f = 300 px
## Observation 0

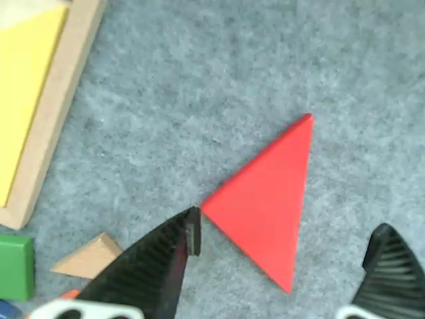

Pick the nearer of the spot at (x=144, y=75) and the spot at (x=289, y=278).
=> The spot at (x=144, y=75) is nearer the lens.
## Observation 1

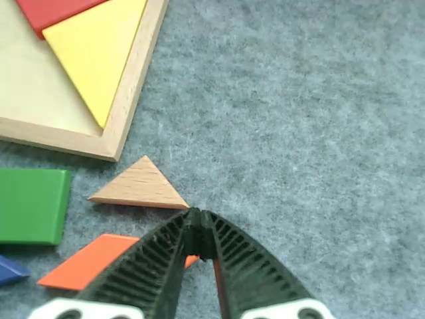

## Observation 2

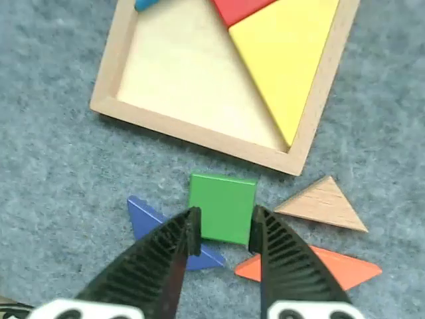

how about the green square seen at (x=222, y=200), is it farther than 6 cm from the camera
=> yep
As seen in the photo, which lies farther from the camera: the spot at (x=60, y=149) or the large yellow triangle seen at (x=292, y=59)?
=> The farther one is the spot at (x=60, y=149).
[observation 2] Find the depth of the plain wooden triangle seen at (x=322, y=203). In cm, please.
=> Around 15.3 cm.
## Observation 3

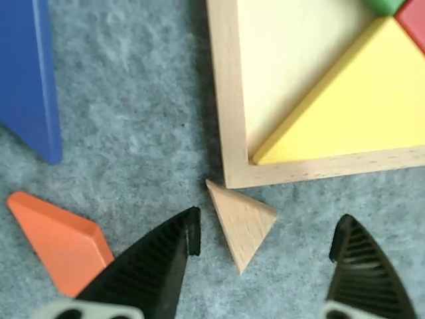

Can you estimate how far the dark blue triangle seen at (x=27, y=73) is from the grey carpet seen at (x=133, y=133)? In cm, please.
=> Looks like 3.9 cm.
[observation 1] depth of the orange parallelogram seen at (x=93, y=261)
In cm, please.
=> It's roughly 12.9 cm from the lens.
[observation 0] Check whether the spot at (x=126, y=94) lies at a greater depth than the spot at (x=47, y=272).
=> nope
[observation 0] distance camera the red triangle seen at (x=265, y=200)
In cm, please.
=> 14.4 cm, roughly.
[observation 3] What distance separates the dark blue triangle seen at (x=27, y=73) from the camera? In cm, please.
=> Somewhere near 9.7 cm.
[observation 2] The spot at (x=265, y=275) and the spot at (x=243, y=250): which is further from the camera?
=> The spot at (x=243, y=250) is more distant.
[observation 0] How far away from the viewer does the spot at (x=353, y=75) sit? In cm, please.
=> 13.6 cm or so.
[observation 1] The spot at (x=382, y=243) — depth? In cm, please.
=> Roughly 14.7 cm.
